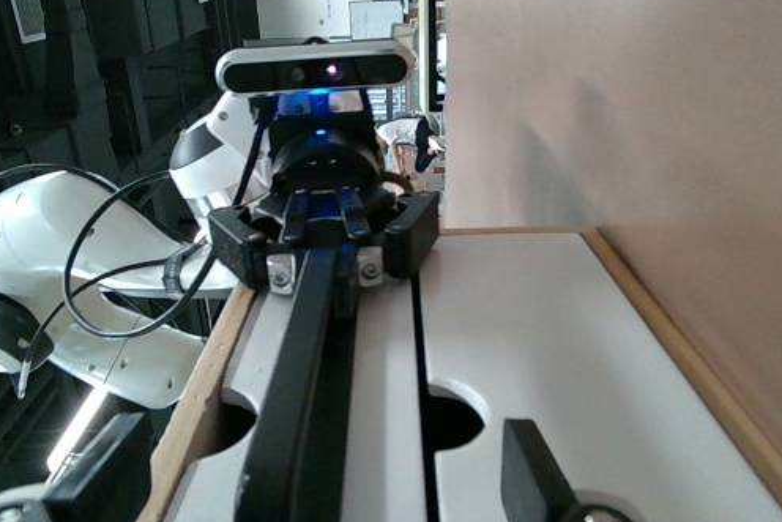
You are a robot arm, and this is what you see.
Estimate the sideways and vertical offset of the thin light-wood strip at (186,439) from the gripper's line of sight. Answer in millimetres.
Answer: In the plane perpendicular to the gripper's axis, the tool must move to align with the thin light-wood strip at (186,439) by 52 mm to the left and 25 mm down.
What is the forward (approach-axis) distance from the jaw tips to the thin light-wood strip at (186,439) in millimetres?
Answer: Measured along the approach axis, the fingertips are short of the thin light-wood strip at (186,439) by 44 mm.
